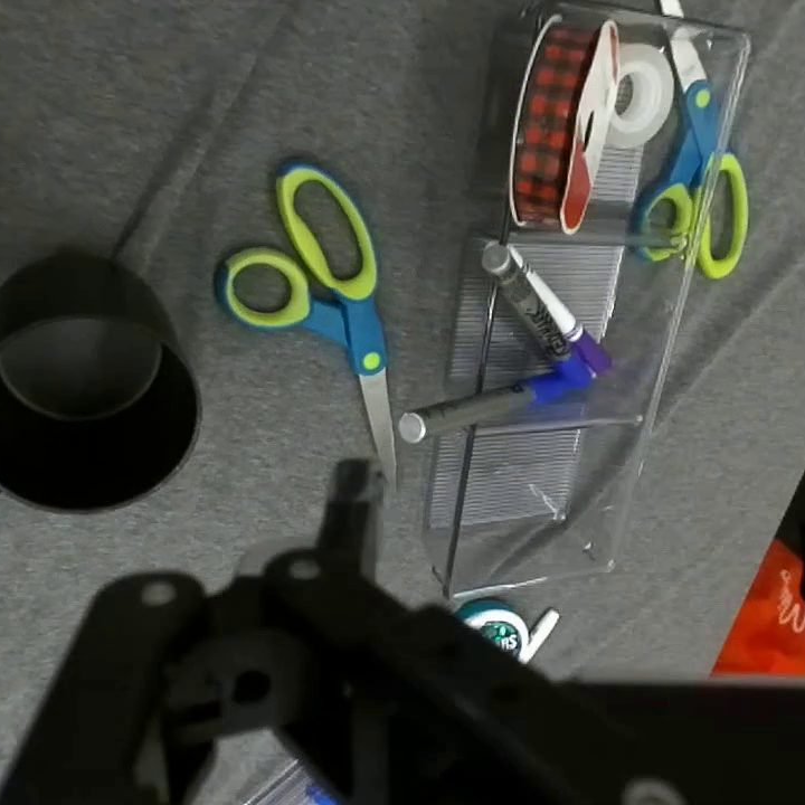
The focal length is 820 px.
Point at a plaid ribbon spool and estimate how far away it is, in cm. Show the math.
Pixel: (567, 46)
Edge pixels: (520, 118), (574, 129)
Size in the image = sqrt((574 - 520)^2 + (129 - 118)^2) = 55 px
True size: about 2.5 cm
Distance = focal length * true size / size in the image = 820 * 2.5 / 55 = 37.3 cm
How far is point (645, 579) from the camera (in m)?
0.661
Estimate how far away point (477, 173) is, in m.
0.453
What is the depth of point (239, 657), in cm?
11.1
